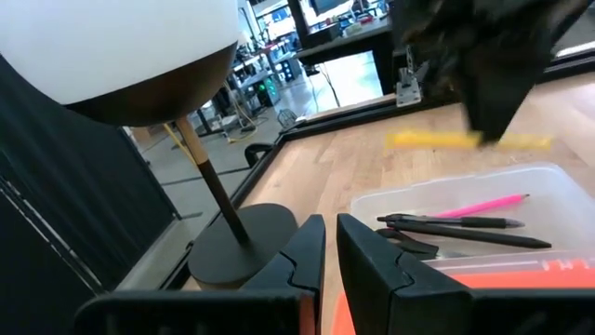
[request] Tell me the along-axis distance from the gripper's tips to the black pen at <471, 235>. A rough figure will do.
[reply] 0.16 metres
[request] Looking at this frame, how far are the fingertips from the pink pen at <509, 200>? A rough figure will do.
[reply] 0.30 metres
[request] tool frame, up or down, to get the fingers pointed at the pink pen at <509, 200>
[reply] down
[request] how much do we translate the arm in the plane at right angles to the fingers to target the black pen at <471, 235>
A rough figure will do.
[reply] right 0.16 metres / down 0.10 metres
